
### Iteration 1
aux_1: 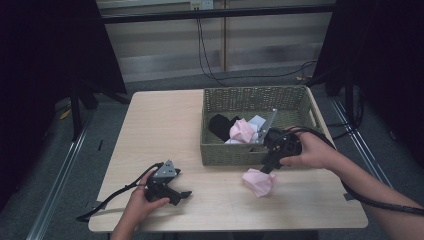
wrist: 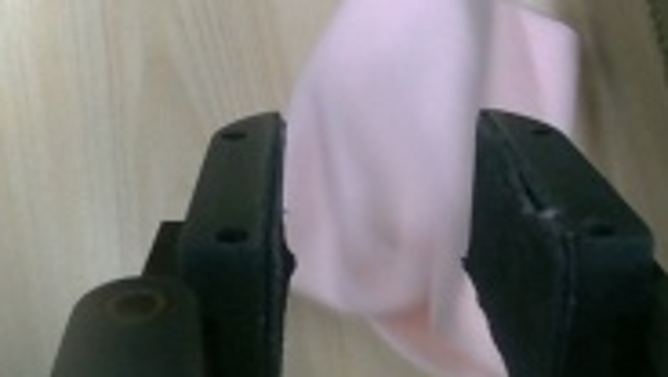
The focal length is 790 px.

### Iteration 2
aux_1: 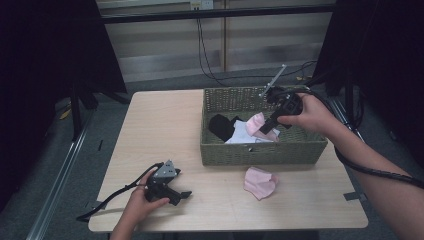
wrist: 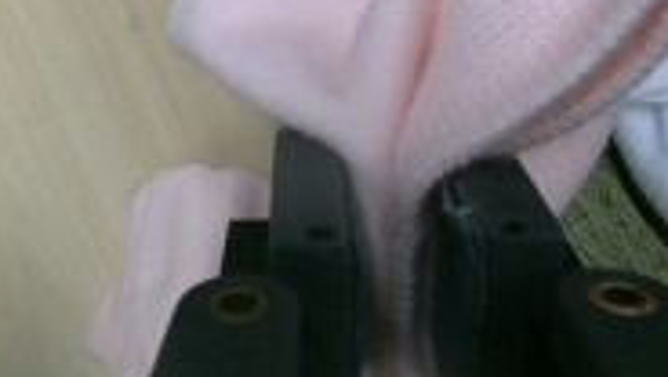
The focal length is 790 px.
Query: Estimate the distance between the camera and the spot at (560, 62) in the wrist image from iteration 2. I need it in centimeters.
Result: approx. 9.4 centimeters
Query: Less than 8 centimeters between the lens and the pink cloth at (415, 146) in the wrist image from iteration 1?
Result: no
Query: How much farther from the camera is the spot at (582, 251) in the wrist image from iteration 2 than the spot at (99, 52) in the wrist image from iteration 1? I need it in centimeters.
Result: 4.1 centimeters
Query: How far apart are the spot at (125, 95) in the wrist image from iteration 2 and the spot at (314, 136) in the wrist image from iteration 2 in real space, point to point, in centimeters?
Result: approx. 20.2 centimeters
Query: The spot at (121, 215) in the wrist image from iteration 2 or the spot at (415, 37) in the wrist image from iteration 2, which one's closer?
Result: the spot at (415, 37) in the wrist image from iteration 2
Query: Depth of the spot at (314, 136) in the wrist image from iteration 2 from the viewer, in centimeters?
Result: approx. 10.9 centimeters
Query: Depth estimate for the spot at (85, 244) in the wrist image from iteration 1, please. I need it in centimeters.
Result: approx. 22.3 centimeters
